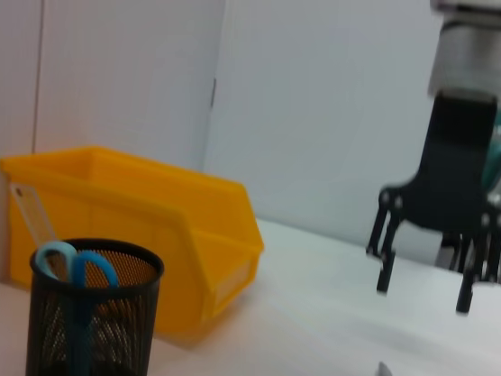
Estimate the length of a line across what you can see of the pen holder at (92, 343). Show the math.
Actual size ≈ 7.6 cm
Edges: (28, 333), (151, 339)
Size in the image = √((151 − 28)² + (339 − 333)²) = 123 px
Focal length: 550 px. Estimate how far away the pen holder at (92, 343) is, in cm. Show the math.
Distance = focal length × actual size / size in the image = 550 × 7.6 / 123 = 34.0 cm
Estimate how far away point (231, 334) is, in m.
0.514
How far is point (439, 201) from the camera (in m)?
0.425
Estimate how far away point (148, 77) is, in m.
0.691
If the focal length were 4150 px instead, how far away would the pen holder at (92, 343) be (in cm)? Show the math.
Distance = focal length × actual size / size in the image = 4150 × 7.6 / 123 = 256.4 cm
